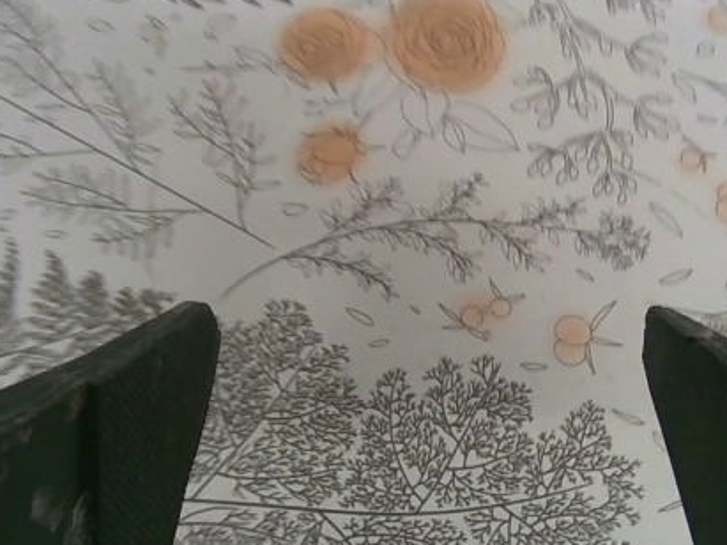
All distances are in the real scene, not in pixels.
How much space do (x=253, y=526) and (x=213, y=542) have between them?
12 mm

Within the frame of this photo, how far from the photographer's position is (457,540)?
0.637ft

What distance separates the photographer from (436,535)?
0.20 meters

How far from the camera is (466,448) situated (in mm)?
200

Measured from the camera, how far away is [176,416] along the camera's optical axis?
132 mm

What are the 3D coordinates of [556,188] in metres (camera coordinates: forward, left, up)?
(0.216, -0.062, 0.027)

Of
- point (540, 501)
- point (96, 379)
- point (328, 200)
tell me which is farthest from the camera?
point (328, 200)

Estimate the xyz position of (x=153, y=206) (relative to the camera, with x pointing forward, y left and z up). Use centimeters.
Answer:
(21.9, 6.5, 2.1)

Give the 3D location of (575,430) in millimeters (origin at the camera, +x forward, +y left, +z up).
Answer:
(199, -62, -46)

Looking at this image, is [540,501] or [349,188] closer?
[540,501]

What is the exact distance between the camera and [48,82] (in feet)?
0.76

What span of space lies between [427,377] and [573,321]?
0.156 ft

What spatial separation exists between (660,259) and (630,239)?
1.1 cm

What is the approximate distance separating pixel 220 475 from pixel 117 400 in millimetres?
99

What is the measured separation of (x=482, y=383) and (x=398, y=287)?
0.123 ft

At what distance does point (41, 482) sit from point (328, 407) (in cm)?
11.8

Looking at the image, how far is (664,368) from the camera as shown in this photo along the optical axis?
0.13m

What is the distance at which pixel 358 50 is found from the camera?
0.23 m

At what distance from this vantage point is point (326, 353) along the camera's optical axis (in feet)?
0.68

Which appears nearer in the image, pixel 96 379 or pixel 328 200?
pixel 96 379

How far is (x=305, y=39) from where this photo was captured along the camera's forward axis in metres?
0.23

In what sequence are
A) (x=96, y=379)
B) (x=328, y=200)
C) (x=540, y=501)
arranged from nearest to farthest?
(x=96, y=379) < (x=540, y=501) < (x=328, y=200)

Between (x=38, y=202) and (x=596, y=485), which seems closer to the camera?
(x=596, y=485)
